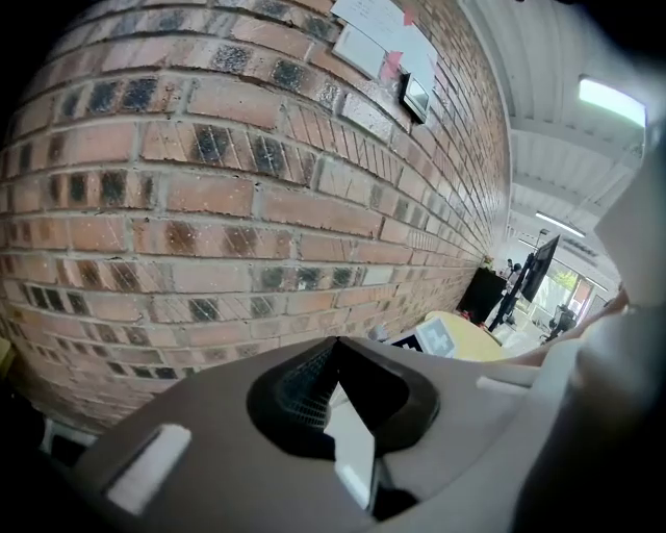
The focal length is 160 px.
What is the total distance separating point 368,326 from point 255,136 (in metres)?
0.57

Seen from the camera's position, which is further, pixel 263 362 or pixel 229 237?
pixel 229 237

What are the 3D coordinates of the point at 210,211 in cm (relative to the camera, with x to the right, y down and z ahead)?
(-15.7, -6.7, 16.5)

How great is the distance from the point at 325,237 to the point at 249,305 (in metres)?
0.18

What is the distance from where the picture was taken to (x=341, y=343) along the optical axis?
9.6 centimetres

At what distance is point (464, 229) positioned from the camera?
0.68 metres

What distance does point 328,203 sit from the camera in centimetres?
24.8

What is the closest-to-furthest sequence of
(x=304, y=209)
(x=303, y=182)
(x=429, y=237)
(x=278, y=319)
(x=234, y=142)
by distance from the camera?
(x=234, y=142), (x=303, y=182), (x=304, y=209), (x=278, y=319), (x=429, y=237)

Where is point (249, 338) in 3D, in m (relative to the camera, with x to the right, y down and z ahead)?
(-0.171, 0.151, 0.279)

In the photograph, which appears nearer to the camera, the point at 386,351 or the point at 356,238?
the point at 386,351

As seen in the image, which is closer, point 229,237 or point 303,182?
point 229,237

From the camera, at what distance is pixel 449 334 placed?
7.68 inches

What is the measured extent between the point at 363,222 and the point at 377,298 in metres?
0.26

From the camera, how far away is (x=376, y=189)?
0.28 metres

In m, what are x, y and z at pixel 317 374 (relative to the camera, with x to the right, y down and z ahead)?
(-0.009, 0.064, 0.081)

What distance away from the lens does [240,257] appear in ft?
0.69

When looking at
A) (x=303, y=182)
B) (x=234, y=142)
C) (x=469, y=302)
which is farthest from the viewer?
(x=469, y=302)

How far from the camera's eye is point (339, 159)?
0.22m

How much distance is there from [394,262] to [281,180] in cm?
35.5

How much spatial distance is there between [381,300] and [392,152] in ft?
1.32

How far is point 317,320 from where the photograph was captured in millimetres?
361

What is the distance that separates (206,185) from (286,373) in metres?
0.22

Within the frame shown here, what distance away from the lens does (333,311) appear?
378mm
